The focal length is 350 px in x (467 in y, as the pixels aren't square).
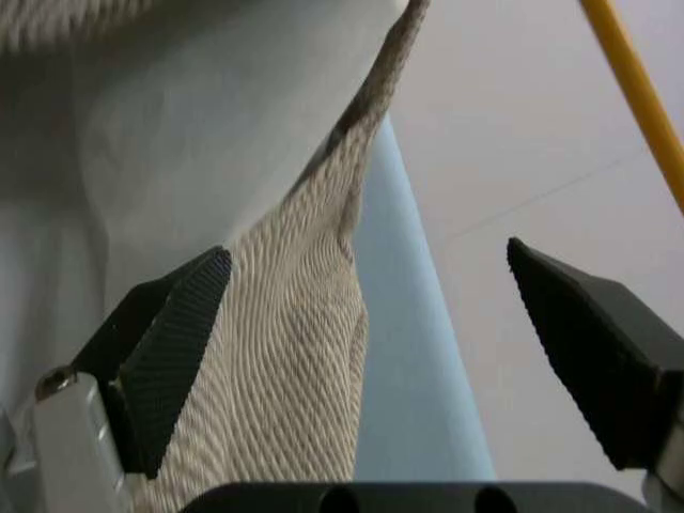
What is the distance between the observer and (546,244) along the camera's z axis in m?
0.559

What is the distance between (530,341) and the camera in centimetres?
53.5

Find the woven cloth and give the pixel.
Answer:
[284, 354]

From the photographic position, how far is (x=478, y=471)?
0.448m
